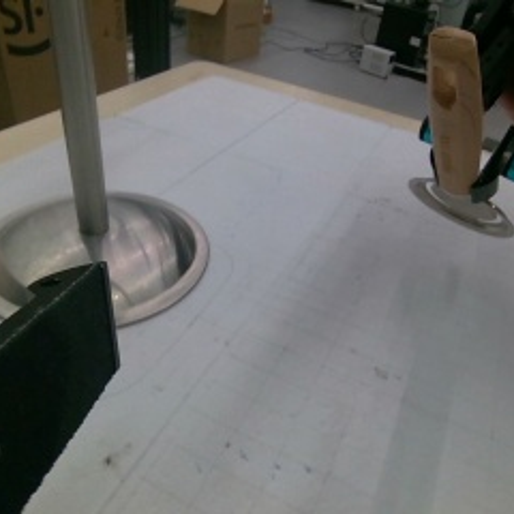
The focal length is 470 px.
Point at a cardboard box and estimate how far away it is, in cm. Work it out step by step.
Position in the image: (225, 48)
Endpoints: (189, 31), (260, 31)
Size in pixels = 260 - 189 = 71 px
Physical size ≈ 44.0 cm
Distance = focal length × physical size / size in pixels = 470 × 44.0 / 71 = 291.3 cm
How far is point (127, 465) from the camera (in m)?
0.203
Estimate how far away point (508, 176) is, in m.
0.246
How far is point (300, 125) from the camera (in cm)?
53.4
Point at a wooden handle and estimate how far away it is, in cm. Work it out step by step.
Position in the image: (452, 78)
Endpoints: (432, 112), (483, 109)
Size in pixels = √((483 - 432)² + (112 - 109)²) = 51 px
Physical size ≈ 2.2 cm
Distance = focal length × physical size / size in pixels = 470 × 2.2 / 51 = 20.3 cm
